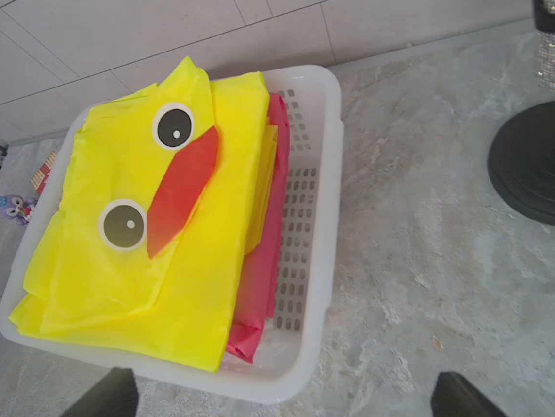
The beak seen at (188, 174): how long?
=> 12.3 cm.
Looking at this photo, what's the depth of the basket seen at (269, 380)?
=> 22.2 cm.
